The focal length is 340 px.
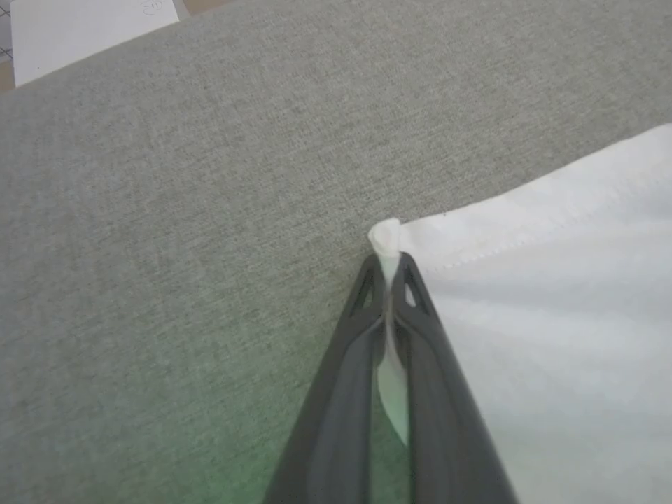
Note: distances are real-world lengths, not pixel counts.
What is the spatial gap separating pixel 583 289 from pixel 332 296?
74 mm

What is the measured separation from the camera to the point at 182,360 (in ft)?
0.32

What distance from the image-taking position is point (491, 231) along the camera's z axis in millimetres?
104

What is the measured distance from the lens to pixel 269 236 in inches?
4.09

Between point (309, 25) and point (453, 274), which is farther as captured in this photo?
point (309, 25)

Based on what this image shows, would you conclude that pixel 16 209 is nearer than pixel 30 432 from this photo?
No

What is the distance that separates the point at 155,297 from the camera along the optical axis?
0.10 metres

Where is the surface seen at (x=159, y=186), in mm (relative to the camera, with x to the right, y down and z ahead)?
(-56, -21, 115)

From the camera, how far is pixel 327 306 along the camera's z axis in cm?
9.5

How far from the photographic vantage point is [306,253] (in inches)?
3.97

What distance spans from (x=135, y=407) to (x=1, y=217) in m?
0.08

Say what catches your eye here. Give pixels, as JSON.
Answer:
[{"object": "white sheet", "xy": [85, 28]}]

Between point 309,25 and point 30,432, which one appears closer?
point 30,432

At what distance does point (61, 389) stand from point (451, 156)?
130 mm

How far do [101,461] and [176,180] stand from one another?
80 millimetres

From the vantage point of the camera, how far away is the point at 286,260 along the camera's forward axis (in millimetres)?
101

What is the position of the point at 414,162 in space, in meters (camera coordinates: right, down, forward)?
(0.025, -0.029, 0.106)

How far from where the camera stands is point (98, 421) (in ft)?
0.31
